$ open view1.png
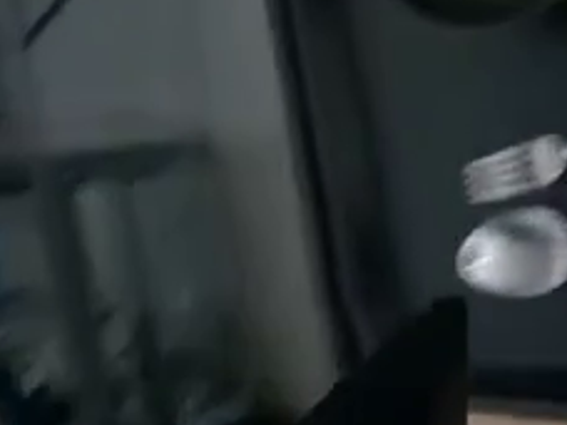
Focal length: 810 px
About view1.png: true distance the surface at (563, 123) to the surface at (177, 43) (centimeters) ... 197
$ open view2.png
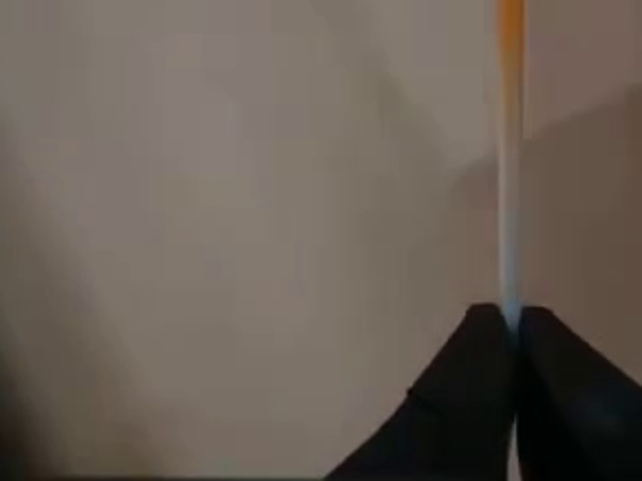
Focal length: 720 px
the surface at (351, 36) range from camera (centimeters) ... 12
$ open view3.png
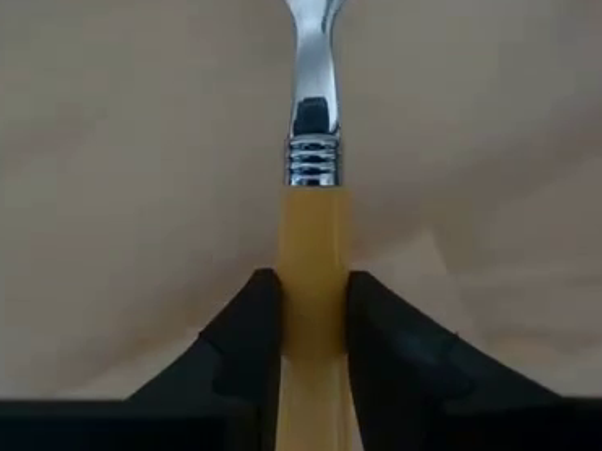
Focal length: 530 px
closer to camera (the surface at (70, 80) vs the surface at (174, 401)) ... surface at (174, 401)
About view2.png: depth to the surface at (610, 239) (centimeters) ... 10
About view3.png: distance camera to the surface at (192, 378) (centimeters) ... 6
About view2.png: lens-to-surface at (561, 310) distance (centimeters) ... 11
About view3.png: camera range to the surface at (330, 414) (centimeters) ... 10
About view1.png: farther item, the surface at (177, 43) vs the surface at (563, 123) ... surface at (177, 43)
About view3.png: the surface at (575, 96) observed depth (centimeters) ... 14
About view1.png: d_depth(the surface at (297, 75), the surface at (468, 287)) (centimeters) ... 11
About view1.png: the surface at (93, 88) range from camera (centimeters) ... 237
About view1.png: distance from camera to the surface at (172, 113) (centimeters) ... 227
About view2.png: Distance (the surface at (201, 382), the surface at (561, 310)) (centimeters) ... 7
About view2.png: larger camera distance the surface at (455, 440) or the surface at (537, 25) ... surface at (537, 25)
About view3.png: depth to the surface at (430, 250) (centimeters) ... 14
